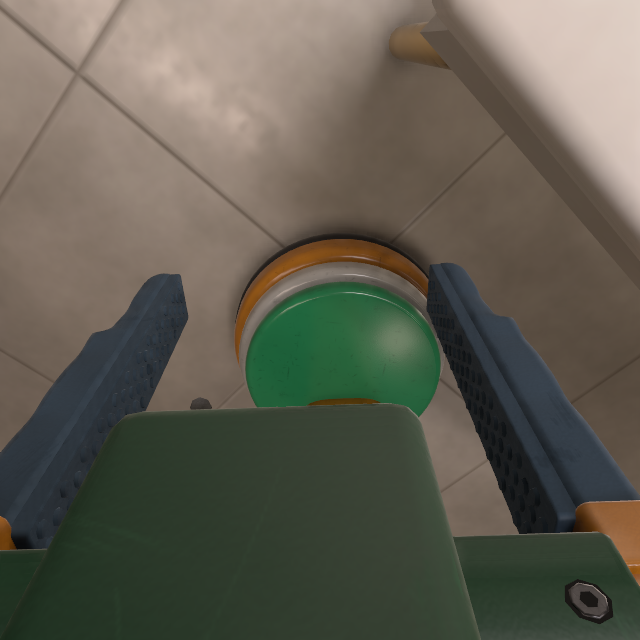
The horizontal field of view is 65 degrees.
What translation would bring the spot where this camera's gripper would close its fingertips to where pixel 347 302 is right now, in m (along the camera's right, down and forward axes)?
(0.050, -0.019, 0.655)

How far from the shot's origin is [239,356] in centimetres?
93.2

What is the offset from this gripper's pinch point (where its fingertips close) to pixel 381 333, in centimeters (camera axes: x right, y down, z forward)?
(10.9, 3.3, 68.4)

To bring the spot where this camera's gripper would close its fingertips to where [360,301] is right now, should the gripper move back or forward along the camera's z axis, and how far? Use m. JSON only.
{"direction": "forward", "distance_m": 0.655}

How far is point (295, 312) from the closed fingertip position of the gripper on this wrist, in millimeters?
665

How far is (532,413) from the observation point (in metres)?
0.096

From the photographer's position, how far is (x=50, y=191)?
36.72 inches

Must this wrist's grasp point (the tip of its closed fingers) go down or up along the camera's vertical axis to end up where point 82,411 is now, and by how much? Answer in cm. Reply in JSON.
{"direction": "down", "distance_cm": 2.8}

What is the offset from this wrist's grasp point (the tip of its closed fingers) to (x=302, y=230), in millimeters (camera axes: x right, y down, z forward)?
(-29, -164, 803)

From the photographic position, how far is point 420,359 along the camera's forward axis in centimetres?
87.9

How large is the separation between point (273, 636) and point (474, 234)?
3.316 ft

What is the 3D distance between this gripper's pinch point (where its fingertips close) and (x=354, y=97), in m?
0.784

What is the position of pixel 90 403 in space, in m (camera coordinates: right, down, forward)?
(-0.048, 0.018, 0.105)

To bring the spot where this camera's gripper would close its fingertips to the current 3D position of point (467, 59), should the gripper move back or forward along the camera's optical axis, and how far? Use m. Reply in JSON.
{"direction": "forward", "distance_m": 0.043}

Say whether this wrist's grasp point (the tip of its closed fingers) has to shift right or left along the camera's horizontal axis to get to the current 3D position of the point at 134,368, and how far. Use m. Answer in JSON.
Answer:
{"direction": "left", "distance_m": 0.041}

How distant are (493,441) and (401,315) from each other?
2.425 ft

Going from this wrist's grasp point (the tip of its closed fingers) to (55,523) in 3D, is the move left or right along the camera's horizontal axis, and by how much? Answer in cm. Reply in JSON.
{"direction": "left", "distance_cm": 4.0}

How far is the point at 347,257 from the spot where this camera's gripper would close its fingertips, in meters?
0.722

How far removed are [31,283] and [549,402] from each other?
3.690ft

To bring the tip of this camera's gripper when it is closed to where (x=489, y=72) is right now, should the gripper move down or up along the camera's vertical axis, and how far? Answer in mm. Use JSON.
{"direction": "up", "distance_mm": 75}
